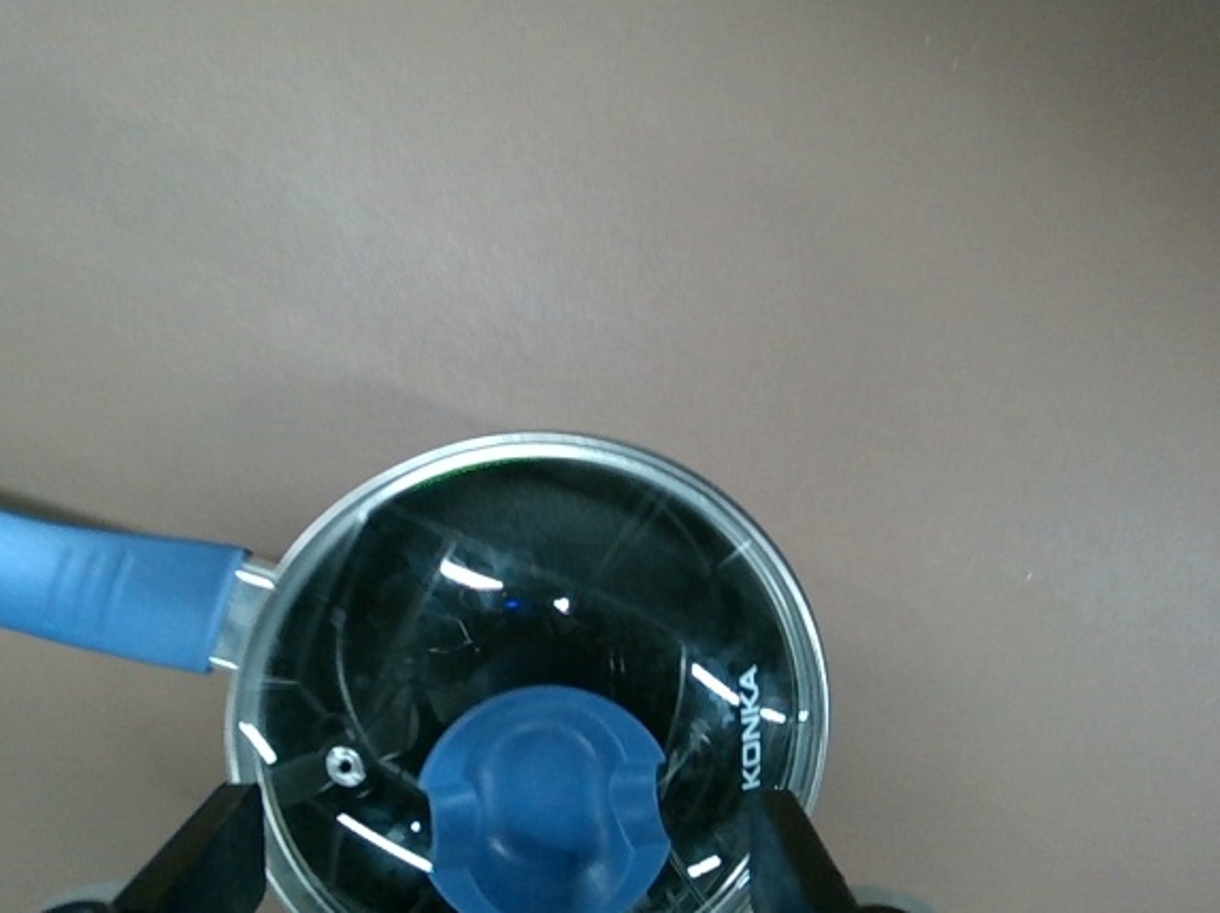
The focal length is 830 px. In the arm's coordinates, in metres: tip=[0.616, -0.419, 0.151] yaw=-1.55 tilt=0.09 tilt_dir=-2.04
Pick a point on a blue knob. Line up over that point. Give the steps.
Blue knob: pixel (539, 782)
Where the gripper would land: (508, 749)
Error right in the picture: about 0.007 m
Error up in the picture: about -0.009 m
Picture right, in the arm's axes = (cos(yaw), sin(yaw)) = (cos(-1.55), sin(-1.55)) = (0.021, -1.000)
Picture up, in the arm's axes = (-sin(yaw), cos(yaw)) = (1.000, 0.021)
Move = error right * picture right + error up * picture up = 0.007 * (0.021, -1.000) + (-0.009) * (1.000, 0.021) = (-0.009, -0.007) m
Target = tip + move = (0.616, -0.419) + (-0.009, -0.007) = (0.607, -0.426) m
Length of the move = sqrt((-0.009)^2 + (-0.007)^2) = 0.011 m
Already lined up (within 0.02 m)? 0.011 < 0.02, so yes
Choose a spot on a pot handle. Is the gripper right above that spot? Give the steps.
Pot handle: pixel (126, 594)
Where the gripper would land: (508, 749)
Error right in the picture: about -0.104 m
Error up in the picture: about 0.027 m
Picture right, in the arm's axes = (cos(yaw), sin(yaw)) = (cos(-1.55), sin(-1.55)) = (0.021, -1.000)
Picture up, in the arm's axes = (-sin(yaw), cos(yaw)) = (1.000, 0.021)
Move = error right * picture right + error up * picture up = -0.104 * (0.021, -1.000) + 0.027 * (1.000, 0.021) = (0.025, 0.105) m
Target = tip + move = (0.616, -0.419) + (0.025, 0.105) = (0.641, -0.314) m
Length of the move = sqrt(0.025^2 + 0.105^2) = 0.108 m
Lined up (within 0.02 m)? 0.108 >= 0.02, so no
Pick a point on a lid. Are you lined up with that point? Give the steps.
Lid: pixel (520, 569)
Where the gripper would land: (508, 749)
Error right in the picture: about 0.006 m
Error up in the picture: about 0.030 m
Picture right, in the arm's axes = (cos(yaw), sin(yaw)) = (cos(-1.55), sin(-1.55)) = (0.021, -1.000)
Picture up, in the arm's axes = (-sin(yaw), cos(yaw)) = (1.000, 0.021)
Move = error right * picture right + error up * picture up = 0.006 * (0.021, -1.000) + 0.030 * (1.000, 0.021) = (0.030, -0.005) m
Target = tip + move = (0.616, -0.419) + (0.030, -0.005) = (0.646, -0.424) m
Length of the move = sqrt(0.030^2 + (-0.005)^2) = 0.030 m
Lined up (within 0.02 m)? 0.030 >= 0.02, so no
